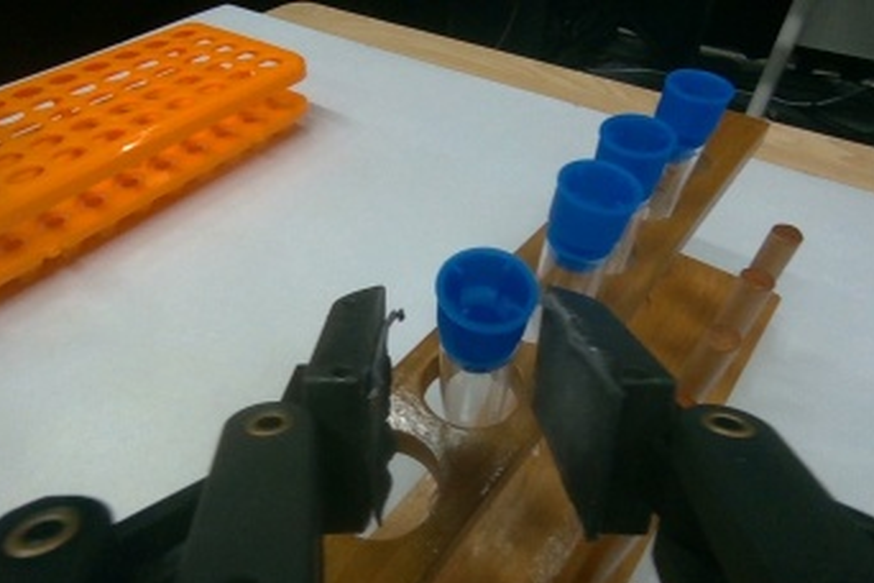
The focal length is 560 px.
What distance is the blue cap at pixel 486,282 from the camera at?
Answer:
7.8 cm
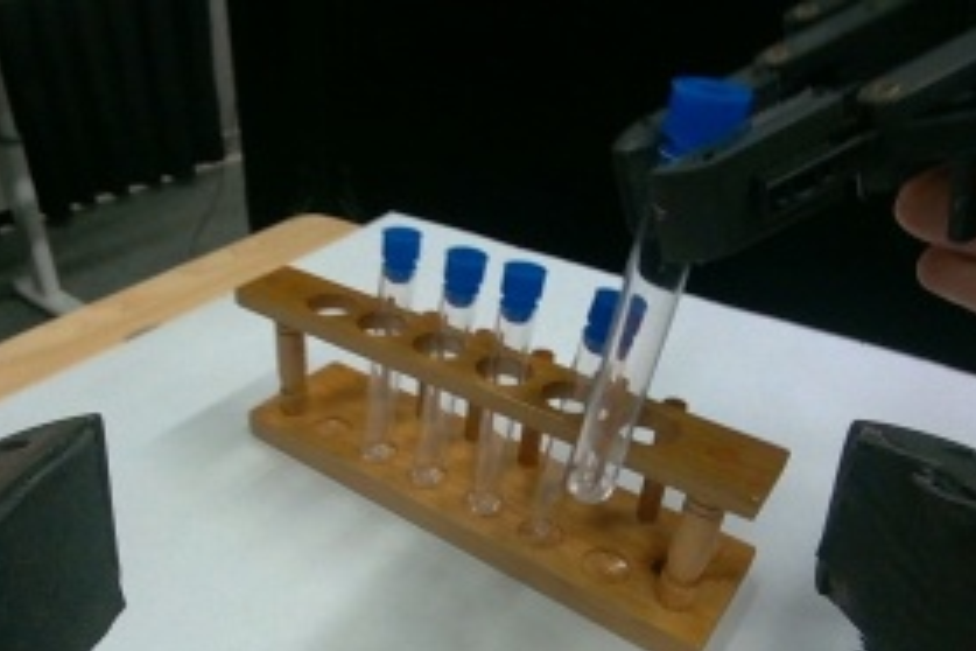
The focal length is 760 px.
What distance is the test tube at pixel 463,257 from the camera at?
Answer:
29.1 cm
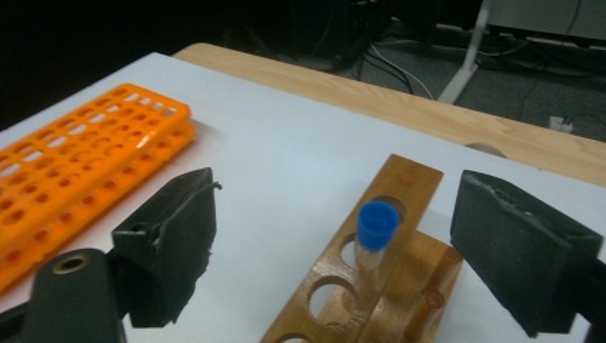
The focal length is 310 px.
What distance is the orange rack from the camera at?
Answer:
28.3 cm
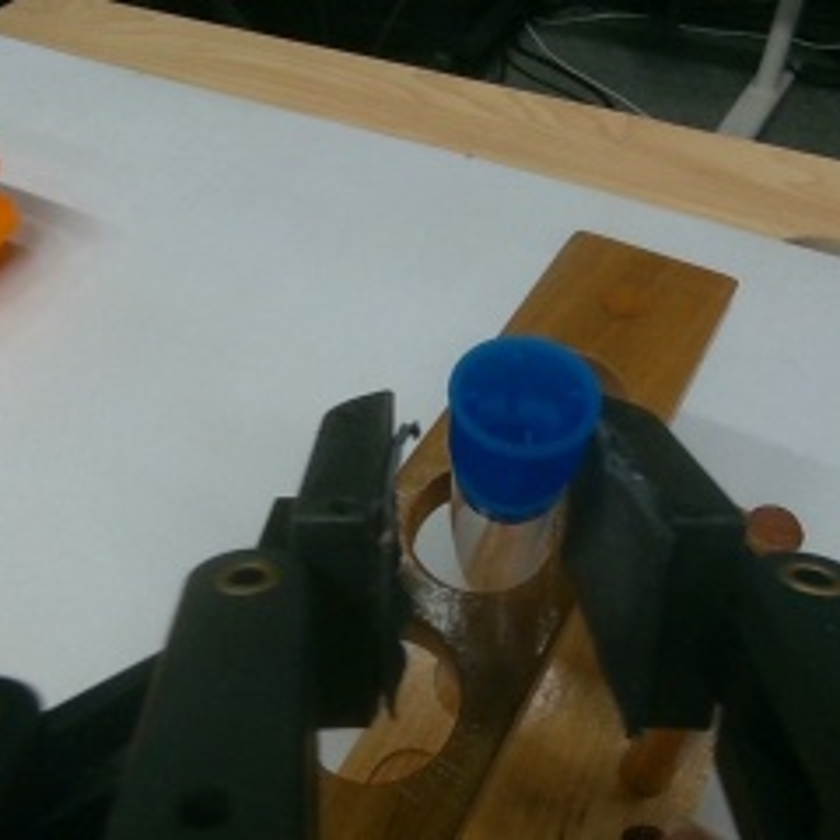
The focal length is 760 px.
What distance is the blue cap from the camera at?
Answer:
7.1 cm
